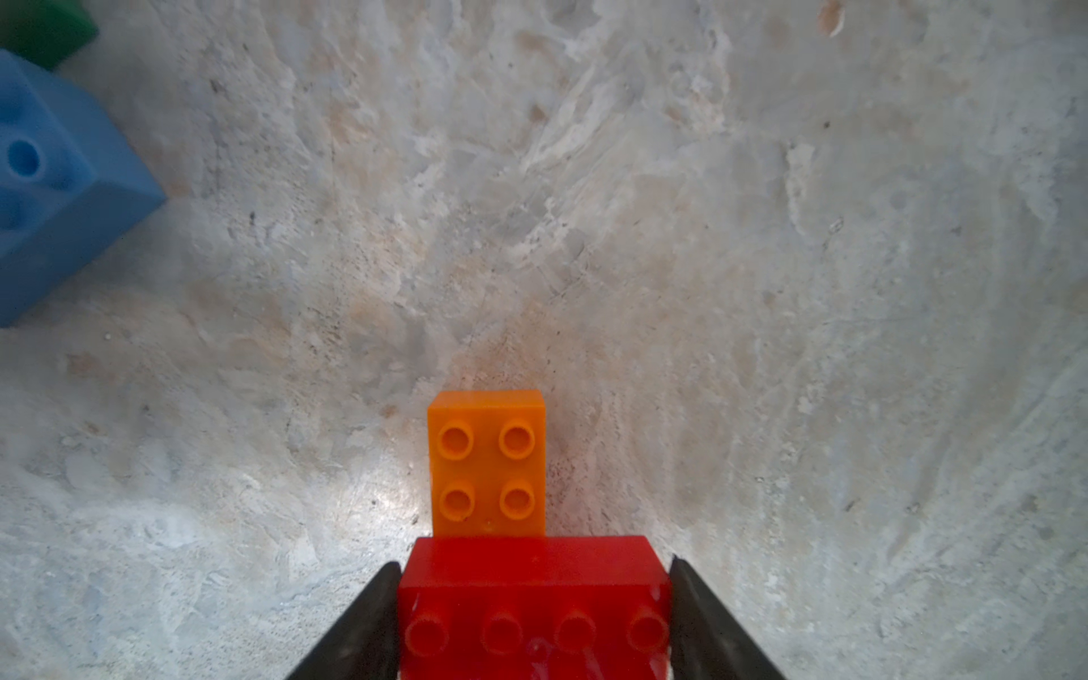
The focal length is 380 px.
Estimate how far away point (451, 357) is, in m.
0.119
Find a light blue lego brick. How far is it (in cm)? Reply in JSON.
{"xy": [81, 190], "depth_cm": 9.2}
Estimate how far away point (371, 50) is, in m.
0.109
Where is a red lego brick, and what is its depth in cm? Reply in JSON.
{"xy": [530, 607], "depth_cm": 7.9}
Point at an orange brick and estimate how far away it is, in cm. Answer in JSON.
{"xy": [485, 428], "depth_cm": 9.3}
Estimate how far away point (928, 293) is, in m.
0.125
